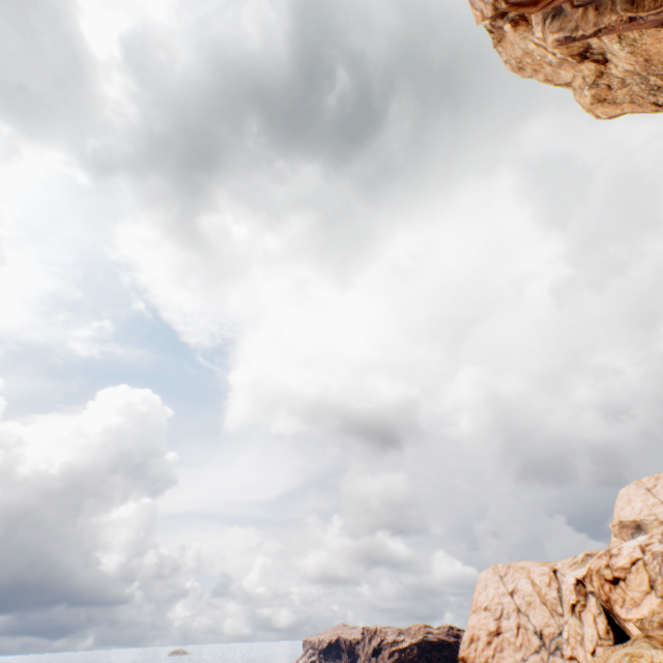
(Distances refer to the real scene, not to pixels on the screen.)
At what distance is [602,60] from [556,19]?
10.8 meters

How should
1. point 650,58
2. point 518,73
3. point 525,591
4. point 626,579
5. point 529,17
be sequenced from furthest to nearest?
point 525,591 → point 626,579 → point 518,73 → point 529,17 → point 650,58

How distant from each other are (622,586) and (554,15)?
239 feet

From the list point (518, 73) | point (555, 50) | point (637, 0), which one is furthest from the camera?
point (518, 73)

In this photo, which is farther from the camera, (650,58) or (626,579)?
(626,579)

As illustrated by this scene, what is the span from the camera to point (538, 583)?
72.4 metres

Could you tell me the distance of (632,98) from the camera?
600 inches

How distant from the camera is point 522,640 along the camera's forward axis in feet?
229

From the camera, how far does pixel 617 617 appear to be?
4891cm

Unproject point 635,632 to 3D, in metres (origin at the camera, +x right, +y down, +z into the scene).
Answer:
(41.42, 40.99, 45.16)

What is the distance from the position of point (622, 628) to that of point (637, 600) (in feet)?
21.8

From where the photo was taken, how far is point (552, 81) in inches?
734

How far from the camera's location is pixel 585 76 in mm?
16312

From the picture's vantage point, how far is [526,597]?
74.1 metres

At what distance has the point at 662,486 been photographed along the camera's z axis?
226 feet

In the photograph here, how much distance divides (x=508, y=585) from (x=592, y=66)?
333 feet

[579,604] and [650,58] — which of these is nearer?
[650,58]

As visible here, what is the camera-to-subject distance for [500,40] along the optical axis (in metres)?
18.9

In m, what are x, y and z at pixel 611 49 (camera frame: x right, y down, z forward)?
(11.58, -11.67, 13.70)

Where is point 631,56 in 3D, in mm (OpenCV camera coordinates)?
(11895, -10909, 13148)

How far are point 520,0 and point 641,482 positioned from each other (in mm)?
101615

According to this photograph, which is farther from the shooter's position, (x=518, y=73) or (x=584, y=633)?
(x=584, y=633)

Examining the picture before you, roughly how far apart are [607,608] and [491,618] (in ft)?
112
